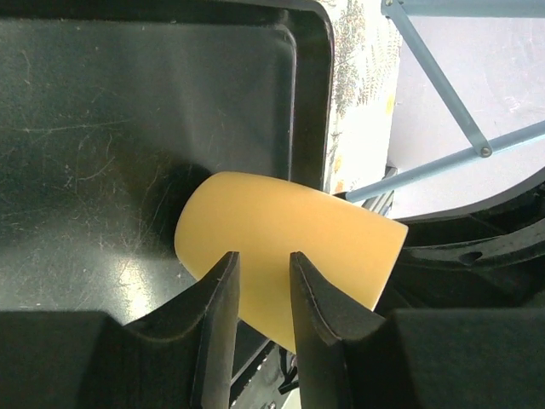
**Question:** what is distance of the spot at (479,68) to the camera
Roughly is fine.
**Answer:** 52 cm

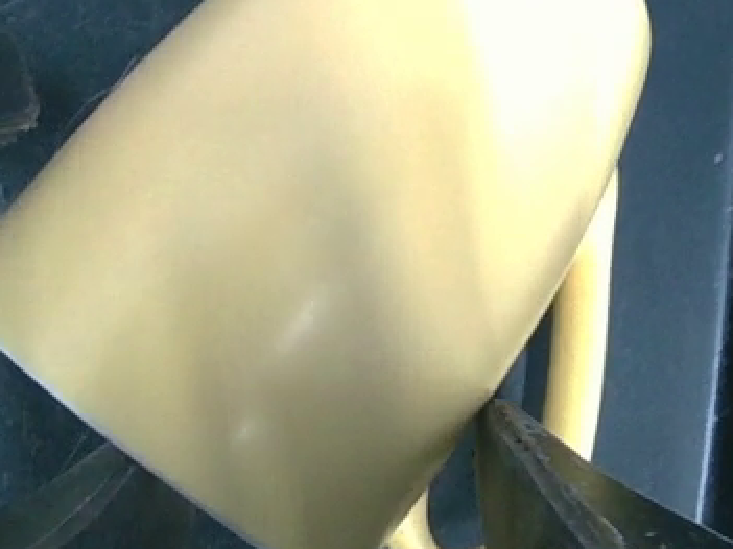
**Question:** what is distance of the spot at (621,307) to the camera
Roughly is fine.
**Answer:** 20 cm

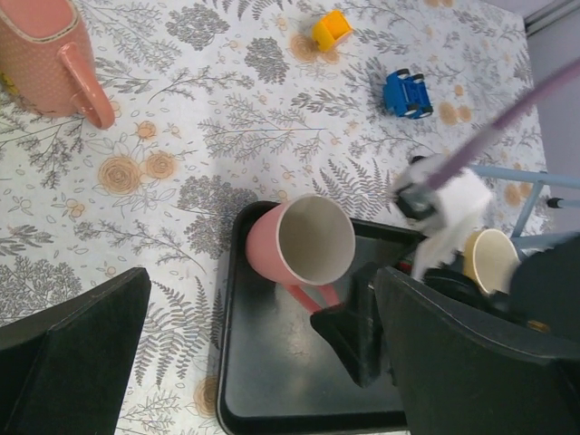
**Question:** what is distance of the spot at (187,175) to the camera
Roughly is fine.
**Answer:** 41 cm

